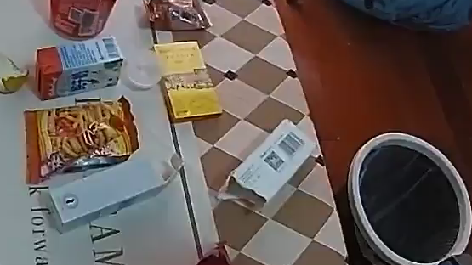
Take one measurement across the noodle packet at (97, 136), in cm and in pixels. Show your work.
Physical size ≈ 11.4 cm
Opposite edges: (26, 148), (136, 130)
Apparent size = √((136 - 26)² + (148 - 130)²) = 111 px
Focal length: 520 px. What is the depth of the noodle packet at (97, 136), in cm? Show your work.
Distance from the camera = focal length · physical size / apparent size = 520 · 11.4 / 111 = 53.4 cm
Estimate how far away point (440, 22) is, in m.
1.38
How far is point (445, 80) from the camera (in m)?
1.40
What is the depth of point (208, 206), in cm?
51.7
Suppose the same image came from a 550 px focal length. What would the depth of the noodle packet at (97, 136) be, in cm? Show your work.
Distance from the camera = focal length · physical size / apparent size = 550 · 11.4 / 111 = 56.5 cm
